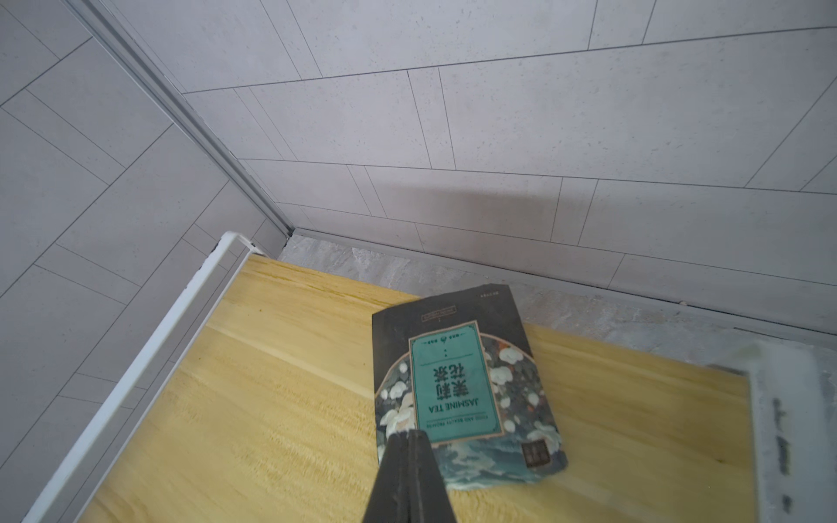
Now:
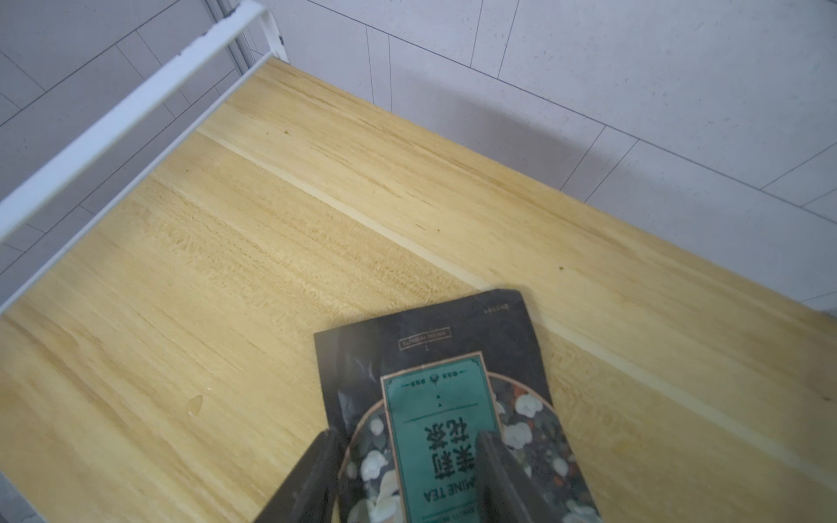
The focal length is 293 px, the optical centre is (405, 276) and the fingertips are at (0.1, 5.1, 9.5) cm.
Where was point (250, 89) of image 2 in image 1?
[238, 283]
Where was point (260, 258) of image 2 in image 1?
[243, 417]
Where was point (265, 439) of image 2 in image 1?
out of view
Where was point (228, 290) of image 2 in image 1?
[223, 449]
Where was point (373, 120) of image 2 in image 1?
[317, 284]
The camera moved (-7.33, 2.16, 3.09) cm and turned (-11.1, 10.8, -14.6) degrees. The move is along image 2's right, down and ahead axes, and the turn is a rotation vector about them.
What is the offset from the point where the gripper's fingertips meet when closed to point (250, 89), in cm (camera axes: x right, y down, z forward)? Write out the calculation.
Same point in image 1: (238, 283)
Lens distortion: small
With the camera's turn undone = (238, 283) rotated by (11.1, -10.8, 14.6) degrees = (161, 165)
Shift in x = 161 - 250 = -89 px
Pixels from centre = 161 - 405 = -244 px
Depth = (focal length * move right - pixels from centre * move ahead) / shift = (293 * (-7.33) - (-244) * 3.09) / (-89) = (-2147.69 - (-753.96)) / (-89) = -1393.73 / (-89) = 15.7 cm
Right of the camera ~ -8.3 cm
Down from the camera ~ -9.4 cm
Offset = (right, down, depth) - fingertips = (-8.3, -9.4, 15.7) - (0.1, 5.1, 9.5) = (-8.4, -14.5, 6.2) cm
Would closing now pinch that exact spot? no
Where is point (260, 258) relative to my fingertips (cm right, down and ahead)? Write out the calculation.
Same point in image 1: (243, 417)
Lens distortion: small
With the camera's turn undone = (243, 417) rotated by (11.1, -10.8, 14.6) degrees = (148, 313)
Shift in x = 148 - 260 = -112 px
Pixels from centre = 148 - 405 = -257 px
Depth = (focal length * move right - pixels from centre * move ahead) / shift = (293 * (-7.33) - (-257) * 3.09) / (-112) = (-2147.69 - (-794.13)) / (-112) = -1353.56 / (-112) = 12.1 cm
Right of the camera = (x - centre x) * depth / focal length = (260 - 405) * 12.1 / 293 = -6.0 cm
Down from the camera = (y - centre y) * depth / focal length = (258 - 276) * 12.1 / 293 = -0.7 cm
Offset = (right, down, depth) - fingertips = (-6.0, -0.7, 12.1) - (0.1, 5.1, 9.5) = (-6.1, -5.8, 2.6) cm
Would closing now pinch that exact spot? no
